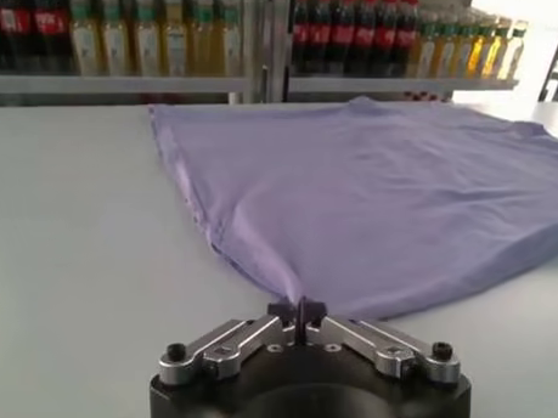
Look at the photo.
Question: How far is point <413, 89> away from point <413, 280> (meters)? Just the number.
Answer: 1.161

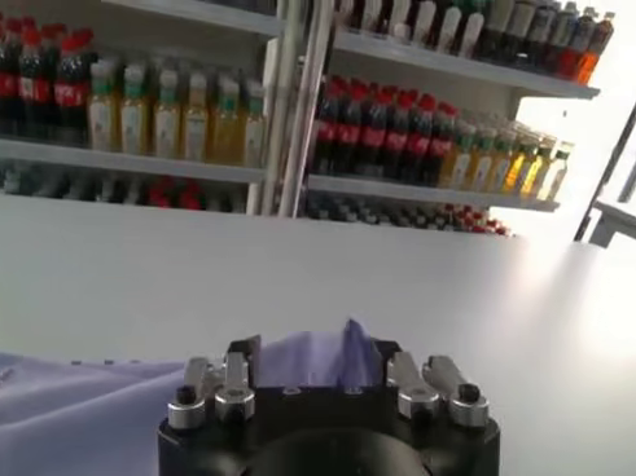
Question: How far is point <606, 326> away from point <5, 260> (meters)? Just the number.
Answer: 0.649

